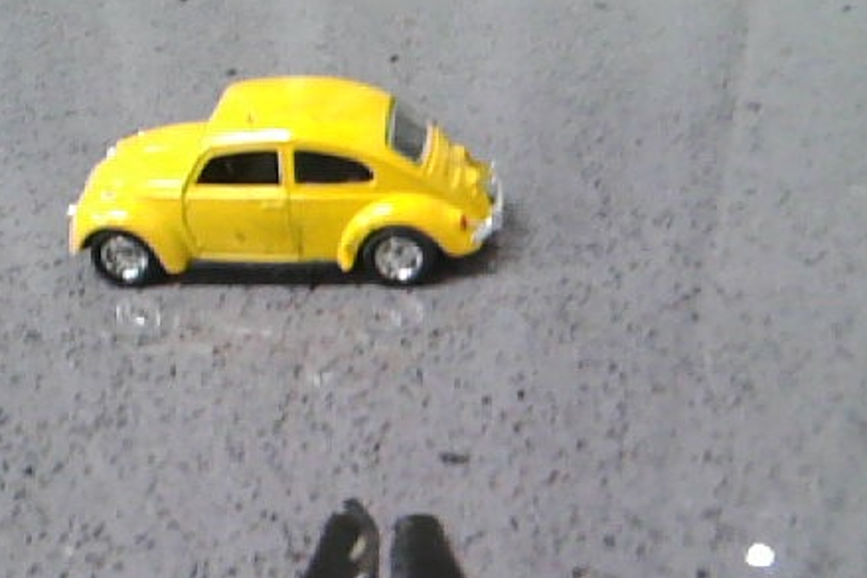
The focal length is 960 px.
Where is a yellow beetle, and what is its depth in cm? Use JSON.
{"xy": [305, 168], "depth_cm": 22.7}
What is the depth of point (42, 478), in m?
0.193
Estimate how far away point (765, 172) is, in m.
0.273
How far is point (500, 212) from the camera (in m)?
0.245
